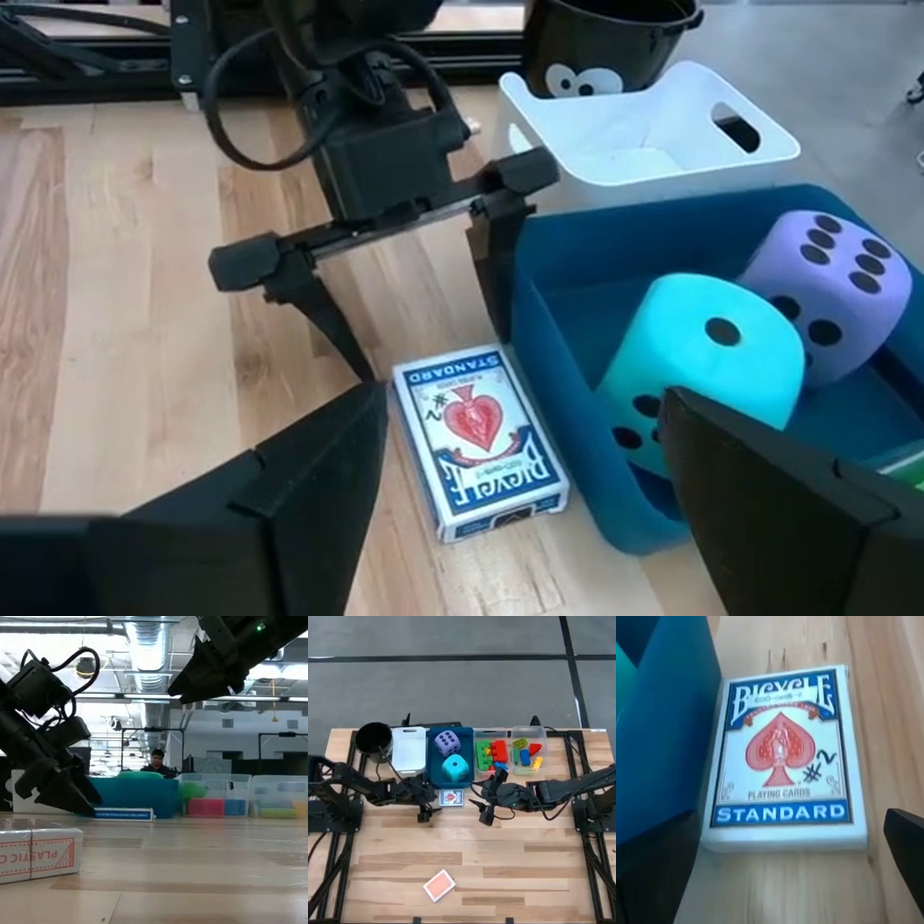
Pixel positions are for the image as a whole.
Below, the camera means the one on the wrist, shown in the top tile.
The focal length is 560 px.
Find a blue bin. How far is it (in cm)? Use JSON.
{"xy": [623, 512], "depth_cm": 24.5}
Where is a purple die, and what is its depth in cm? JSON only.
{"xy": [829, 281], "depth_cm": 30.0}
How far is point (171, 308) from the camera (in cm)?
33.3
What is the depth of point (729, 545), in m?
0.083
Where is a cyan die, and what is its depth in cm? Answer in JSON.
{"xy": [703, 370], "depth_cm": 24.9}
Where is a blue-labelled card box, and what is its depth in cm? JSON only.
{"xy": [480, 440], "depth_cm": 28.3}
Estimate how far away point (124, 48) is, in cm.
47.1
